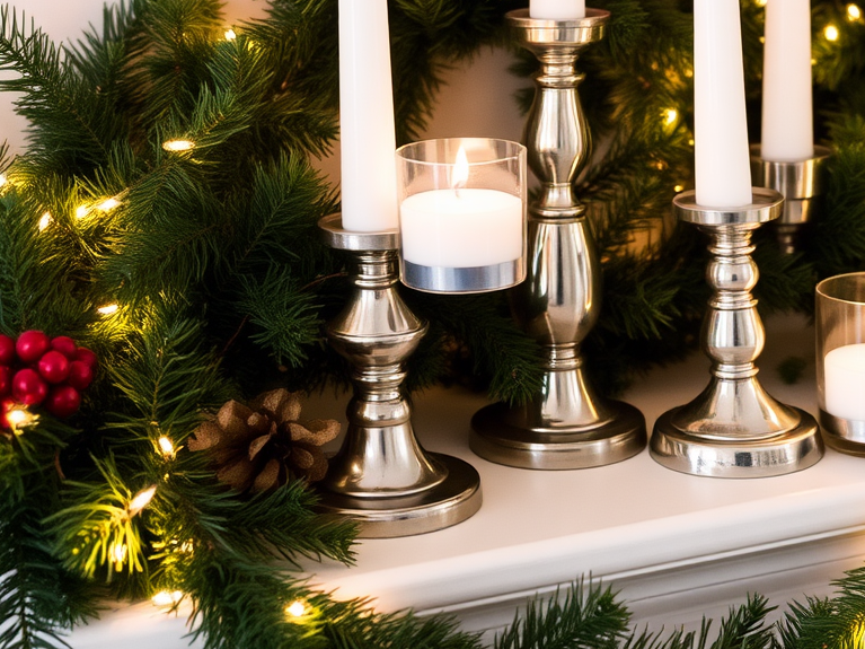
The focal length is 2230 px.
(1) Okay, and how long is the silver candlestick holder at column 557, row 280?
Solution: The estimate for the length of the silver candlestick holder at column 557, row 280 is 20 cm.
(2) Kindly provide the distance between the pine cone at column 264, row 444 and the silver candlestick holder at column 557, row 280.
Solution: Straight-line distance, the pine cone at column 264, row 444 to the silver candlestick holder at column 557, row 280: 17 cm.
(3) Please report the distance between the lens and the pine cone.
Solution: The depth of the pine cone is 93 cm.
